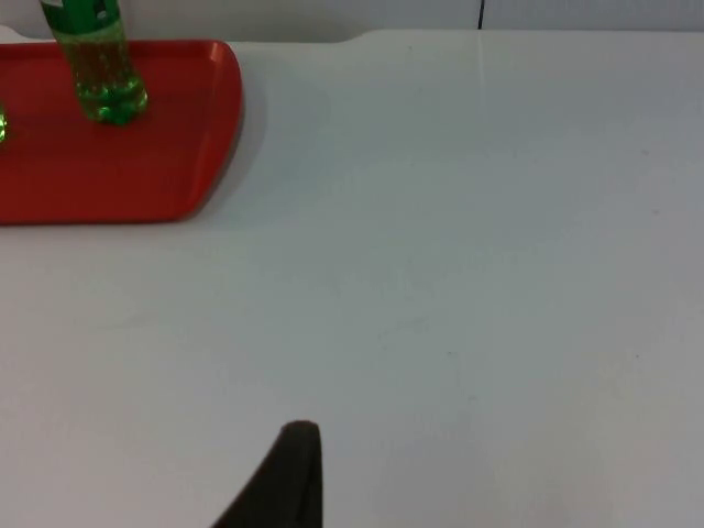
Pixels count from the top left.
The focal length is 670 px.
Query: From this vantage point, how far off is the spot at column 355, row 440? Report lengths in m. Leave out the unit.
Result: 0.423
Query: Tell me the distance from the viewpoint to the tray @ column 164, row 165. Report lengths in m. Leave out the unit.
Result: 0.590
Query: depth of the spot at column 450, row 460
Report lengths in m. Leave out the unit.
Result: 0.414
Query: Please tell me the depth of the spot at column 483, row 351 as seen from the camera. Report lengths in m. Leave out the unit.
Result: 0.464
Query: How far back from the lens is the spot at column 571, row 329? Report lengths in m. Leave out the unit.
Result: 0.473
